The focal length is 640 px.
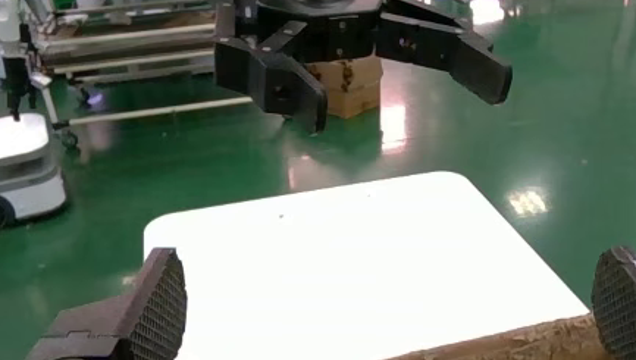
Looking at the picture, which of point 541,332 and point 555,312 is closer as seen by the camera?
point 541,332

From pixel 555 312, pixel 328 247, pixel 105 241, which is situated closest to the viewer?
pixel 555 312

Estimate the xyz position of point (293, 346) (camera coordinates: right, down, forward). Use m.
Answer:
(-0.031, 0.206, 0.783)

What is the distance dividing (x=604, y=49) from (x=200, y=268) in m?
3.183

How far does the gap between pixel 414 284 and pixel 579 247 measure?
1.297 m

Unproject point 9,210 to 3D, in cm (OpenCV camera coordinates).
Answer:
(-106.8, 11.0, 225.8)

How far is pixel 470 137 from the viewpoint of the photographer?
267.5cm

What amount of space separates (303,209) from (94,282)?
1.182 metres

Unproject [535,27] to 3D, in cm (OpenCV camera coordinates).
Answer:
(131.8, -92.0, 390.2)

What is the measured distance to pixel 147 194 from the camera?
2467 mm

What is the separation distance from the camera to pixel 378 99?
10.063ft

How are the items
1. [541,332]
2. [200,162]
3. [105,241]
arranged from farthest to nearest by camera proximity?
[200,162] → [105,241] → [541,332]

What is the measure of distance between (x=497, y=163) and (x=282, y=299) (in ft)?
5.851

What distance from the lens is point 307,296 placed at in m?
0.865

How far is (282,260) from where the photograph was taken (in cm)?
94.2

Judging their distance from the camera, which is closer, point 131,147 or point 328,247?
point 328,247

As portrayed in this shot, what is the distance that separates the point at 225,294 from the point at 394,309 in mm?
234

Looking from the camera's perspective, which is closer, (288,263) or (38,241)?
(288,263)

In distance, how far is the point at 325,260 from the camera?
3.068 ft

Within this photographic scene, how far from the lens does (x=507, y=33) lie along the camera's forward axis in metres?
3.827

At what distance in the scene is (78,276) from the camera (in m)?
2.037

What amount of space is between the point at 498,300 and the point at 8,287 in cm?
169.1

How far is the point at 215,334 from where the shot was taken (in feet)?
2.663
